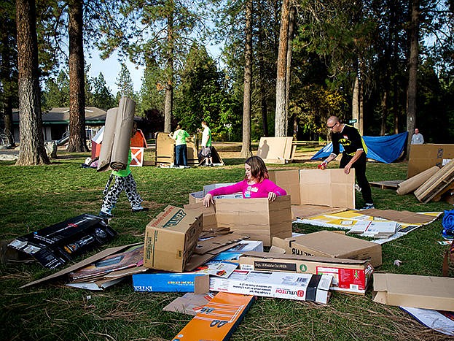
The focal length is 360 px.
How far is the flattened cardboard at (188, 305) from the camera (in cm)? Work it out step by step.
Edges: (162, 309), (214, 294)
Actual span ≈ 40.7 cm
Apparent span = sqrt((214 - 162)^2 + (309 - 294)^2) = 54 px
Depth = focal length * actual span / apparent span = 360 * 40.7 / 54 = 271.3 cm
